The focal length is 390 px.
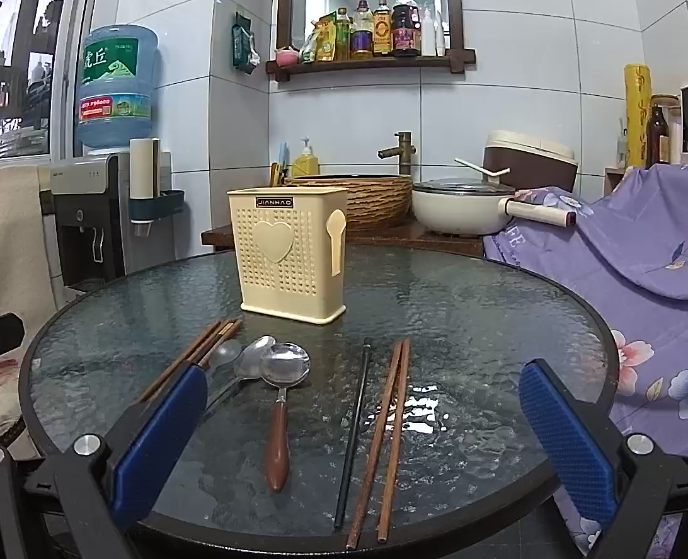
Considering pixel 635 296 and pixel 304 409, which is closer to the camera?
pixel 304 409

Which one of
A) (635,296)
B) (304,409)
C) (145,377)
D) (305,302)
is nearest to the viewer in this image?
(304,409)

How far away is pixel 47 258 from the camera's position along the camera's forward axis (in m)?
1.014

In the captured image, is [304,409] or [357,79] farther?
[357,79]

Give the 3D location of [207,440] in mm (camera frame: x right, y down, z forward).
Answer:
(-101, 120, 258)

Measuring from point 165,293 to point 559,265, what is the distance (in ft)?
2.590

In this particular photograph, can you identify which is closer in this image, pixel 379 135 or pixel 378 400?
pixel 378 400

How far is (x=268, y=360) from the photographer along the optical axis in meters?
0.336

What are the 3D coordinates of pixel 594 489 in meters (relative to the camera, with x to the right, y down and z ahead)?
(0.054, 0.048, 0.063)

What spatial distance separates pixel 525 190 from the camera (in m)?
0.988

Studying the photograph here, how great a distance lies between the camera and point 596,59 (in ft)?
3.347

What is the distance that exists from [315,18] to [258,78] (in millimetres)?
342

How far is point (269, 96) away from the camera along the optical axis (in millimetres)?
1404

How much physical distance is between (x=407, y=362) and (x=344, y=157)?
45.85 inches

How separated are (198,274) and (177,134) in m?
0.688

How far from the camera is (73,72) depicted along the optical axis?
0.980m

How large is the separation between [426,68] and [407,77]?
0.075m

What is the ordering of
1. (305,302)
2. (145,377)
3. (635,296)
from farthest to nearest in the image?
(635,296) → (305,302) → (145,377)

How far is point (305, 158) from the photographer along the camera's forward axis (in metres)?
1.367

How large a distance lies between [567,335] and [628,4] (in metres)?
1.465

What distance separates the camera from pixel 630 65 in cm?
86.3

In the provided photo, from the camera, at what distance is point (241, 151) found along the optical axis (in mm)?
1273

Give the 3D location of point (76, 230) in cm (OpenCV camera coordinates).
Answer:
(-85.5, -13.6, 101.6)
